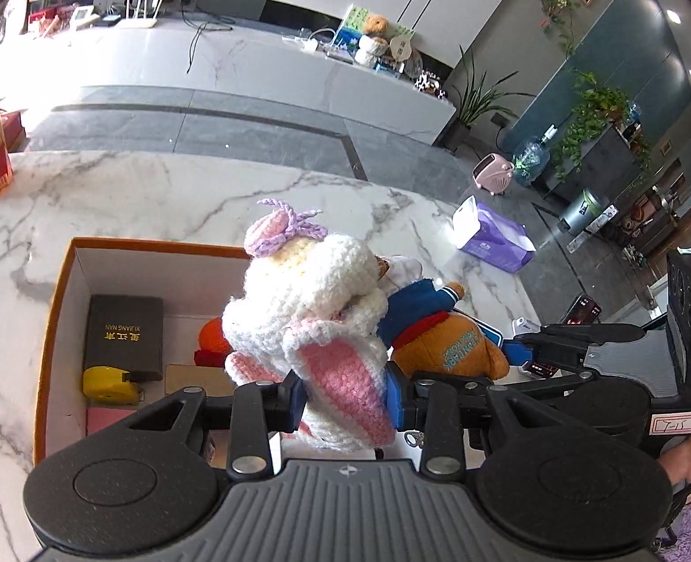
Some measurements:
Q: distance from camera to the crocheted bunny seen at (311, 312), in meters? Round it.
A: About 0.11 m
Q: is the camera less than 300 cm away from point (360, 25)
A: Yes
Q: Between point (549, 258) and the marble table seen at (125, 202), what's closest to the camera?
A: The marble table seen at (125, 202)
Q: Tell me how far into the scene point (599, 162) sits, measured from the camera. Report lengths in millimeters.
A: About 1969 mm
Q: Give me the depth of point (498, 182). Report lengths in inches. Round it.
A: About 66 in
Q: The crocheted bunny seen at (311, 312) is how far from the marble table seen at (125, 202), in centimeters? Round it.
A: About 35 cm
